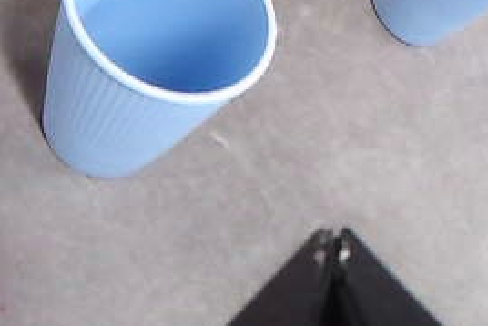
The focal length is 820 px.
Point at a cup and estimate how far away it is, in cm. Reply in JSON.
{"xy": [166, 30], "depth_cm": 37.6}
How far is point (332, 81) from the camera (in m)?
0.481
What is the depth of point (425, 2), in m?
0.487
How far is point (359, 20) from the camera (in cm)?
51.3
